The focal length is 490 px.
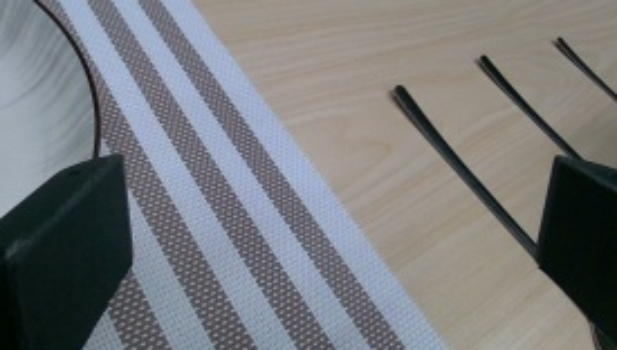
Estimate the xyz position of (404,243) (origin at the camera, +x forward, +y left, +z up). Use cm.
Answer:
(19.8, -3.8, -2.7)

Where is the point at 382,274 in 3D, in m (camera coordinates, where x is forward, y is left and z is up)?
(0.185, -0.027, -0.037)

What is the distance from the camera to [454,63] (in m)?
0.292

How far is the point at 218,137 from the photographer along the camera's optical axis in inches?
7.70

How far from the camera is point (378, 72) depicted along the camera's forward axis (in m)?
0.259

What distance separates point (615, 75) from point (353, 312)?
30.7cm

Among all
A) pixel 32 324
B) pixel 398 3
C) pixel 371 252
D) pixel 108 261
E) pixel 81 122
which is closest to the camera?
pixel 32 324

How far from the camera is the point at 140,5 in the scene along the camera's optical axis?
0.742 feet

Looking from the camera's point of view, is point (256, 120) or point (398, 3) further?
point (398, 3)

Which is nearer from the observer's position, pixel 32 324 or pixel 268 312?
pixel 32 324

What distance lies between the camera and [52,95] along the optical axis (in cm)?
15.4

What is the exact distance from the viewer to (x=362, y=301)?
0.574ft

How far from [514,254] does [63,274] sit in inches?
7.60

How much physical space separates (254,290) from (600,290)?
0.105 metres

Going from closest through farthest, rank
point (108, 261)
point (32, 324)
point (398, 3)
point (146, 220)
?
point (32, 324) → point (108, 261) → point (146, 220) → point (398, 3)

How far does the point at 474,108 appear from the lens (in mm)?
272

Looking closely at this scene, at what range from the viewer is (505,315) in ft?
0.640

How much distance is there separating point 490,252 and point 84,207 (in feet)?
0.586

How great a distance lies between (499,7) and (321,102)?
20.9cm

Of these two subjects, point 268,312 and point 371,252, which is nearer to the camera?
point 268,312

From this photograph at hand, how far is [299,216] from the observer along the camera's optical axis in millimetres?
187

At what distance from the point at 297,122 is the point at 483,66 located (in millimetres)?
149

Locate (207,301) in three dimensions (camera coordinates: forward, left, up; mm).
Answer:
(155, 32, -40)
